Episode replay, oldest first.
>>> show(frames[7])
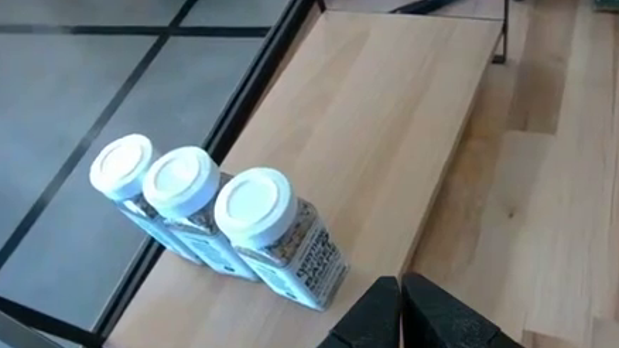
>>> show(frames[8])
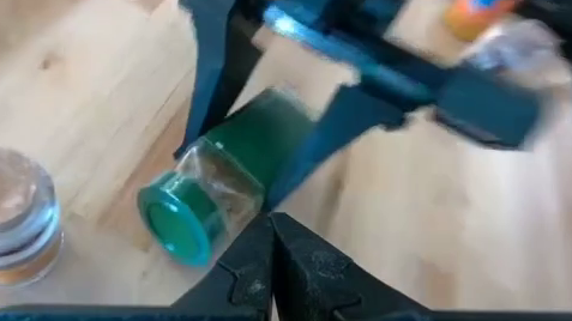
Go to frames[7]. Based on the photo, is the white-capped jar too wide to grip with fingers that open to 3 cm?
Yep.
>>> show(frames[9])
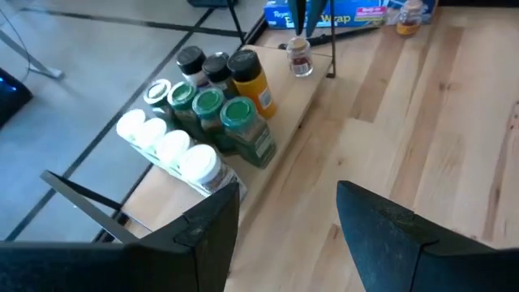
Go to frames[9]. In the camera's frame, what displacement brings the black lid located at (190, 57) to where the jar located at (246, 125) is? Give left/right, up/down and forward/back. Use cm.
8.9 to the right, 10.8 down, 8.3 back
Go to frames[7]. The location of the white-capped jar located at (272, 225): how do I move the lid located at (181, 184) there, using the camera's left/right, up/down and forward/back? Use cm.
5.8 to the right, 2.3 down, 3.0 back
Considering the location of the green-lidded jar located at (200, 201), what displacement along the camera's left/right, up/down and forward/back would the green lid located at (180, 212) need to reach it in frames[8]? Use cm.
0.8 to the right, 0.4 up, 0.1 forward
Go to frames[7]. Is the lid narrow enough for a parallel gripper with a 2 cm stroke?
Nope.
